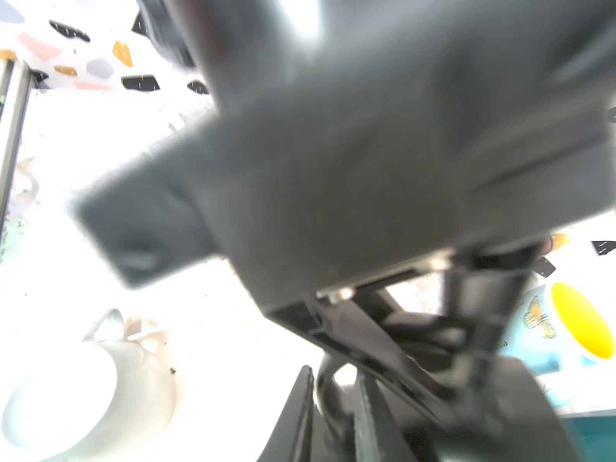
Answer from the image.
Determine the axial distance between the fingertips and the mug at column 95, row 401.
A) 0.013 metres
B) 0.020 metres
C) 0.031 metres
C
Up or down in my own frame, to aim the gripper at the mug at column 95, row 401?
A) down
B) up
A
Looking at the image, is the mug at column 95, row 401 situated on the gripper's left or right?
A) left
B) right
A
